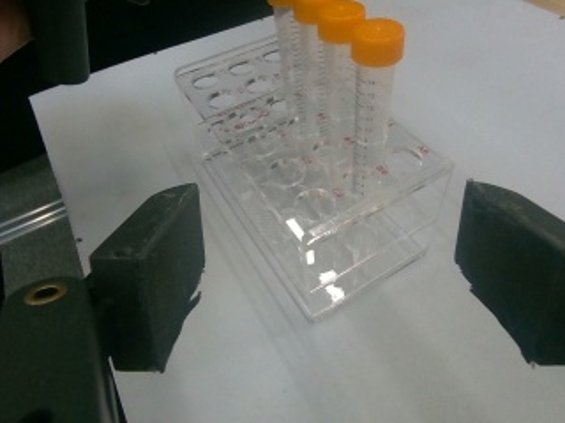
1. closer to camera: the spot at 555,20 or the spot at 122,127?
the spot at 122,127
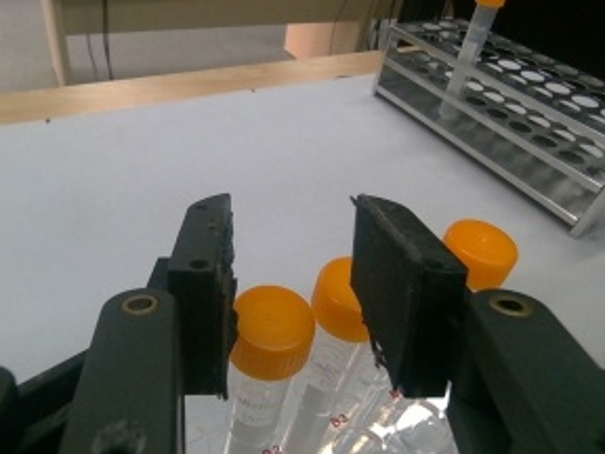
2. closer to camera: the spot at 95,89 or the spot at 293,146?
the spot at 293,146
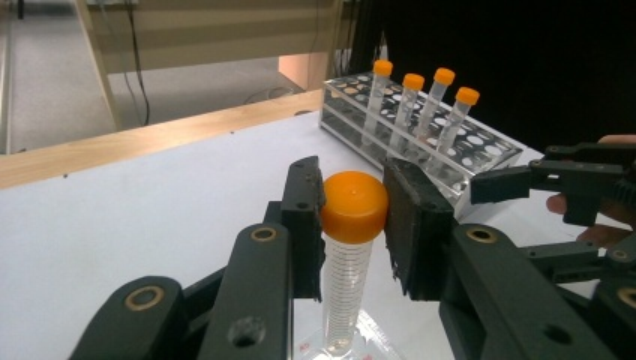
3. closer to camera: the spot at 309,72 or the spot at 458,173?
the spot at 458,173
